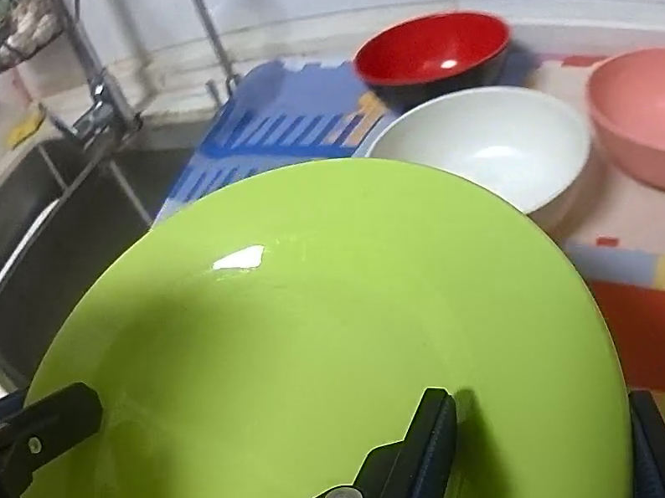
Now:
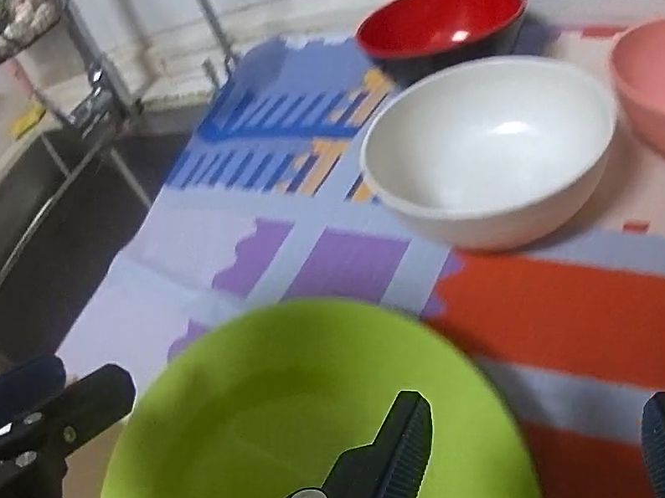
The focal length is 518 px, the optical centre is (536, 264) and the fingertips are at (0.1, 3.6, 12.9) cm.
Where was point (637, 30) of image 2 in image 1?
[612, 61]
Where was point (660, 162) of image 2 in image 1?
[630, 183]
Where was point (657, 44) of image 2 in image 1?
[629, 75]
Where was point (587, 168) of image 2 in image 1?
[563, 188]
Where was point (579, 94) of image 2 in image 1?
[557, 121]
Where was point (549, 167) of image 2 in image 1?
[528, 188]
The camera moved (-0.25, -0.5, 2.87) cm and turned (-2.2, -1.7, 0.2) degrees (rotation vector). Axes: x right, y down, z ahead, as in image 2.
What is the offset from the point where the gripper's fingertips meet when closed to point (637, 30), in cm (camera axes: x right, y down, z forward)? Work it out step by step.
Match in image 1: (612, 61)
Lens distortion: too large to triangulate
Depth by eye ≈ 29.2 cm
Right of the camera ≈ 6.2 cm
Down from the camera ≈ -14.5 cm
From the fingertips = (right, down, depth) − fingertips = (6.2, -14.5, 29.2) − (0.1, 3.6, 12.9) = (6.1, -18.1, 16.3) cm
Is that point where the fingertips would close? no
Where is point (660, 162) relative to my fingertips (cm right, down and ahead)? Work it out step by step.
Match in image 1: (630, 183)
Lens distortion: too large to triangulate
Depth by eye ≈ 29.0 cm
Right of the camera ≈ 7.2 cm
Down from the camera ≈ -5.9 cm
From the fingertips = (right, down, depth) − fingertips = (7.2, -5.9, 29.0) − (0.1, 3.6, 12.9) = (7.1, -9.5, 16.1) cm
Is that point where the fingertips would close? no
